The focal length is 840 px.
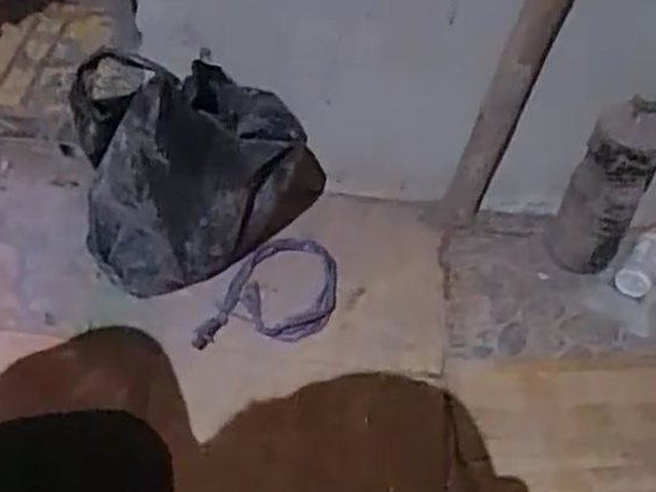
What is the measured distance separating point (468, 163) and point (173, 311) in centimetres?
48.7

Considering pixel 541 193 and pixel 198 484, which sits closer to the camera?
pixel 198 484

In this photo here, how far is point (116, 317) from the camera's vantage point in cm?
118.0

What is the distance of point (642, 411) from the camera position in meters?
1.12

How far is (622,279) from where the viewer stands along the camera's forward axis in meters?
1.25

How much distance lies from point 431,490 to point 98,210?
1.897ft

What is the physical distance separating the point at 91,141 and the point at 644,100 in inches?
28.36

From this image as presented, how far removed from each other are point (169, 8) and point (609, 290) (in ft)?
2.49

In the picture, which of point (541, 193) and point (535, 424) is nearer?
point (535, 424)

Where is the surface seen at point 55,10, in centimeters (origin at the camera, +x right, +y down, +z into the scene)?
(-51.8, -44.9, 157.8)

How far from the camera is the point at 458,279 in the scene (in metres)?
1.26

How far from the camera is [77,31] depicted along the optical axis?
1539 millimetres

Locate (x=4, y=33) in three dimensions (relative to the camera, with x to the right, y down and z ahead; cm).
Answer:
(-61.5, -40.3, 157.3)

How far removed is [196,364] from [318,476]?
0.23 meters

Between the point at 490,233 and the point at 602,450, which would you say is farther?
the point at 490,233

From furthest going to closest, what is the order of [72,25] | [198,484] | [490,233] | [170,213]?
[72,25] → [490,233] → [170,213] → [198,484]

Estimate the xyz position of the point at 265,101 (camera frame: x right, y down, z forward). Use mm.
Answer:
(-81, -187, 1084)

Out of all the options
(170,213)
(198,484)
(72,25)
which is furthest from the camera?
(72,25)

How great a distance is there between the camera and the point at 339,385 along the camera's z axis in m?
1.13

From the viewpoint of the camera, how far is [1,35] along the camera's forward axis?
156.9cm

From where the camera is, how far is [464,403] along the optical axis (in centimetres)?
112.6

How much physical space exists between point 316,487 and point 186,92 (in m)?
0.52

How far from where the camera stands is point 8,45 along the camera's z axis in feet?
5.07
